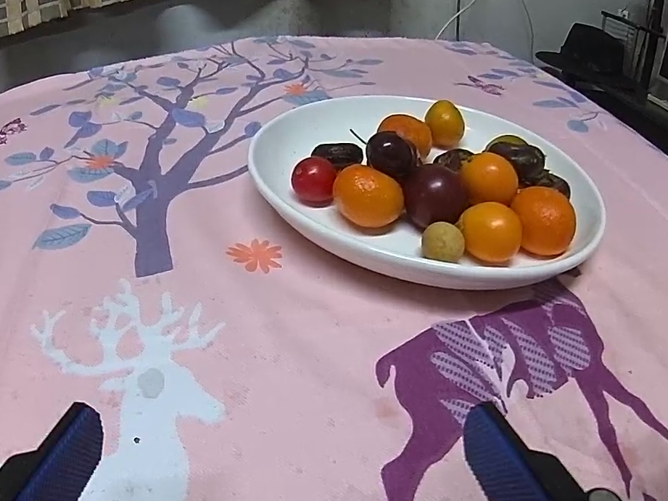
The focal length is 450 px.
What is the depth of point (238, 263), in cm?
25.8
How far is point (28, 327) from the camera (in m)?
0.224
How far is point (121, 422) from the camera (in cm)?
18.3
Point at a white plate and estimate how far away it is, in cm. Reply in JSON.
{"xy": [289, 139], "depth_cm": 34.1}
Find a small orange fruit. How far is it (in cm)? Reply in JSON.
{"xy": [547, 217], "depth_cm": 22.8}
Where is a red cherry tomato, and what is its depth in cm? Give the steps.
Pixel: (314, 174)
Opposite edges: (309, 202), (316, 156)
Size in the image = √((316 − 309)² + (202 − 156)²) = 47 px
Actual size ≈ 3.0 cm
Depth = focal length × actual size ÷ size in the image = 450 × 3.0 ÷ 47 = 28.7 cm
